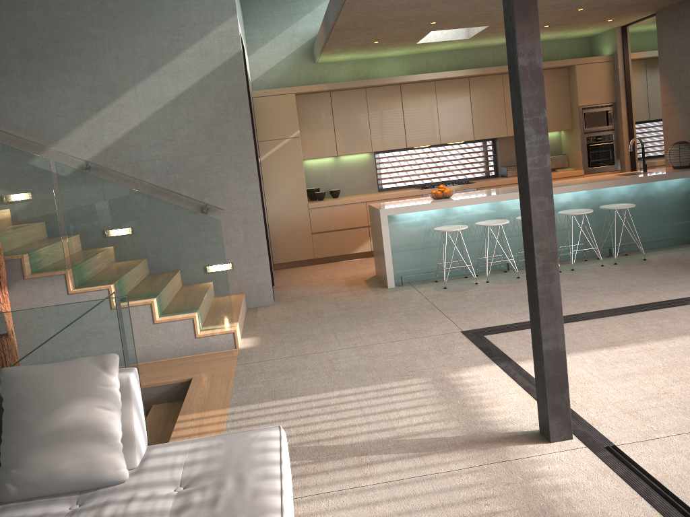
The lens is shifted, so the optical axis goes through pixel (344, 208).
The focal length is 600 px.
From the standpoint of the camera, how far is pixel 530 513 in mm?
2466

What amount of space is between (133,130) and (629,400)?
16.9 feet

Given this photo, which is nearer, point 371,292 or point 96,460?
point 96,460

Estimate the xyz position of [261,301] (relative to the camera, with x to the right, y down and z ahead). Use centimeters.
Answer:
(-91, 103, 653)

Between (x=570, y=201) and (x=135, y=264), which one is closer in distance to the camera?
(x=135, y=264)

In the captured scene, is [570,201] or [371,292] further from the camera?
[570,201]

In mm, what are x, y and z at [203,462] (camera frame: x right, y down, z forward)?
(-573, 1027, 2404)

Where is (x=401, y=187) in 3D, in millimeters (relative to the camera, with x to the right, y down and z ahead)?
(893, -335, 9452)

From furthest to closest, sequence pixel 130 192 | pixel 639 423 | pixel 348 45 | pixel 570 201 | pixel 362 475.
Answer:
1. pixel 348 45
2. pixel 570 201
3. pixel 130 192
4. pixel 639 423
5. pixel 362 475

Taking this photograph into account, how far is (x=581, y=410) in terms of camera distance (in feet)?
11.0

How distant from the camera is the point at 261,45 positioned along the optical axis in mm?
8906

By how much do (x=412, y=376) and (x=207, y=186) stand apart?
3.31 meters

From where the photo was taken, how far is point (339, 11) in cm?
585

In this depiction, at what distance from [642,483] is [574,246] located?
480 cm

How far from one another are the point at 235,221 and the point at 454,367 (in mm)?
3157

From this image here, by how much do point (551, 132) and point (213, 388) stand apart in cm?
723

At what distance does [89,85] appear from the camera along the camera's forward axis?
6146 mm

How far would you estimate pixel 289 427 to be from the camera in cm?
351

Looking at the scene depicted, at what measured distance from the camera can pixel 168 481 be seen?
2.31 meters

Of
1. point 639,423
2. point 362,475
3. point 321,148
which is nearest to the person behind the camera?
point 362,475

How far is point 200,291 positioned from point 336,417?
2.04 meters

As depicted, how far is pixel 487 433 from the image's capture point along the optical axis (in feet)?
10.4

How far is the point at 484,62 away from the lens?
9330mm
